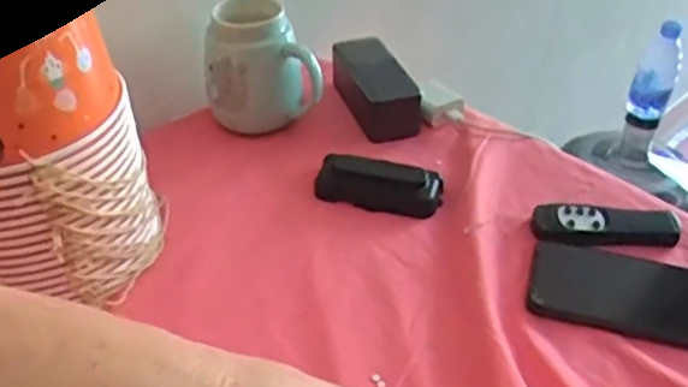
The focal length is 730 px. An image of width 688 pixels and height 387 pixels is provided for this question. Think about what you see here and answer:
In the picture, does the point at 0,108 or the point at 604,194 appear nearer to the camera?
the point at 0,108

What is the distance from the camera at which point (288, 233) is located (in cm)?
59.6

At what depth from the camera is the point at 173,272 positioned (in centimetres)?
57.0

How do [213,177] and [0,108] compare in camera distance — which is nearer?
[0,108]

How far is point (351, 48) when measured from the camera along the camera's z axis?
0.749m

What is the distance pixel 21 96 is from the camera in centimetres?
43.8

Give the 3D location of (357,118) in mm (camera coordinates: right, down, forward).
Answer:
(14, -75, 724)

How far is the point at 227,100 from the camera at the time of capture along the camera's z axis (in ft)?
2.282

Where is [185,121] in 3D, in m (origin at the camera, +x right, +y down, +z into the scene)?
(-0.158, -0.072, 0.731)

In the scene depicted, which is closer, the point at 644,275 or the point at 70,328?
the point at 70,328

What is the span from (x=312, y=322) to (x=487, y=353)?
125mm

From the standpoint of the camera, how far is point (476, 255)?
0.556 m

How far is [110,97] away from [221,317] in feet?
0.577

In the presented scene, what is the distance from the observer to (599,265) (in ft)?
1.882

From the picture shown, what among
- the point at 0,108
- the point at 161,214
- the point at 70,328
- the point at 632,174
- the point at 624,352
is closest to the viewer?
the point at 70,328

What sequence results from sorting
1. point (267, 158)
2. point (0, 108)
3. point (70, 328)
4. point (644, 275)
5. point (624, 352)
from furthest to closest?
point (267, 158) → point (644, 275) → point (624, 352) → point (0, 108) → point (70, 328)

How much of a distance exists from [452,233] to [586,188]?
14.9cm

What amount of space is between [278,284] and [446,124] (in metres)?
0.263

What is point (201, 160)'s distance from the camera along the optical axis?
68.5cm

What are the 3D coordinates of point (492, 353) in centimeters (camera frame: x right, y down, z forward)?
(9.9, 10.7, 48.7)

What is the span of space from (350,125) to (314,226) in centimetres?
16.8

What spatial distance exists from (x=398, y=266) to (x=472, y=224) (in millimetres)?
69

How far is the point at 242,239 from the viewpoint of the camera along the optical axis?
596 mm
